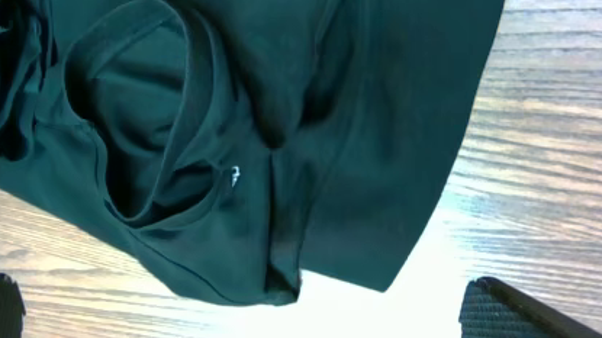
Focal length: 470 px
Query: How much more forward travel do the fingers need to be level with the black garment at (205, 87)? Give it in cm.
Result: ~12.9 cm
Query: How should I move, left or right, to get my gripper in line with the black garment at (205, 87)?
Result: left
